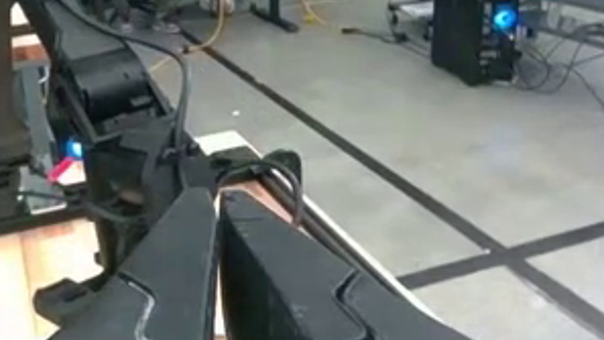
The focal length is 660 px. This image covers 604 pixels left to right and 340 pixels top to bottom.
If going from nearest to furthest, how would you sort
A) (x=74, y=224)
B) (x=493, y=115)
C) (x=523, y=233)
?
1. (x=74, y=224)
2. (x=523, y=233)
3. (x=493, y=115)

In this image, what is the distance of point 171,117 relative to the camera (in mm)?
521

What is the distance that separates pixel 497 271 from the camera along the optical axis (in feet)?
7.482

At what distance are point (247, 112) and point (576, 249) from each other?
5.551ft

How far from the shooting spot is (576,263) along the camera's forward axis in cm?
234.1

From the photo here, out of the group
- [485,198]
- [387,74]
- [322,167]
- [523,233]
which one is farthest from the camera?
[387,74]

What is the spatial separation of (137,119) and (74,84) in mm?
58

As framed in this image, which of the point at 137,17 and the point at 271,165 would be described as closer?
the point at 271,165

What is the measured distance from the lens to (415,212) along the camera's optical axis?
2.619m

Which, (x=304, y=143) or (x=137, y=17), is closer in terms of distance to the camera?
(x=304, y=143)

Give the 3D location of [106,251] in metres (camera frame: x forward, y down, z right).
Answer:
(0.560, 0.071, -0.168)

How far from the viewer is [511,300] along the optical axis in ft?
7.082

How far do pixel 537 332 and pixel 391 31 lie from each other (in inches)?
118.72

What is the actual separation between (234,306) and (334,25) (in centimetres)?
500.3

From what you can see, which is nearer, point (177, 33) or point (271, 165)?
point (271, 165)

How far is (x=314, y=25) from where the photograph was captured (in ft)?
16.418

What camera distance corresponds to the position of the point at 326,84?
12.678 ft

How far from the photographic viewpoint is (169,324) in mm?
64

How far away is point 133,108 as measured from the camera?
526mm

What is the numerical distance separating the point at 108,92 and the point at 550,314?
6.112ft

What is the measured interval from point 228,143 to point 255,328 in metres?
1.003

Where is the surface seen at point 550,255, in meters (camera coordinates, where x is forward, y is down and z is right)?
(2.372, 0.266, 0.776)

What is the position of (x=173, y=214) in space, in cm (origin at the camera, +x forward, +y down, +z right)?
(9.2, 0.6, -1.8)
